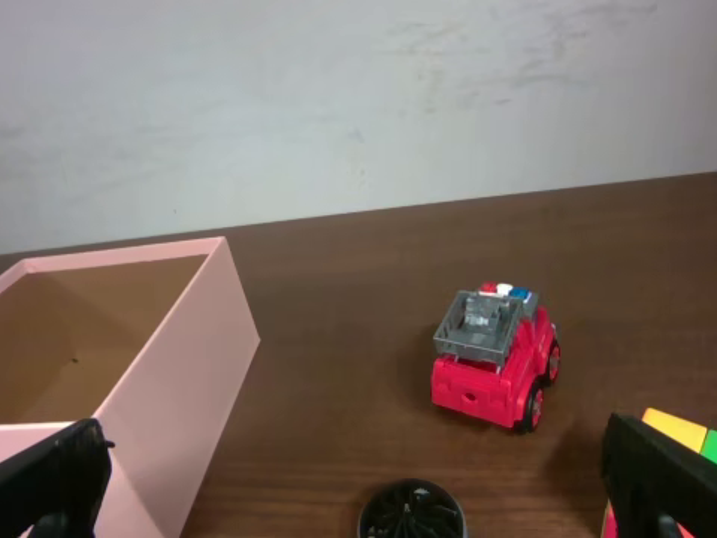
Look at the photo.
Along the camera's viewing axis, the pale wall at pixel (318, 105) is 22.3in out.
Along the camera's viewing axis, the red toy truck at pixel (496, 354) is 10.0in out.
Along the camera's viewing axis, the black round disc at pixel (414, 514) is 9.3in out.
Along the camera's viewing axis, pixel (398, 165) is 23.3in out.
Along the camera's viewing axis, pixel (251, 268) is 21.4in out.
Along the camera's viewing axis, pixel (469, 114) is 21.8in out.
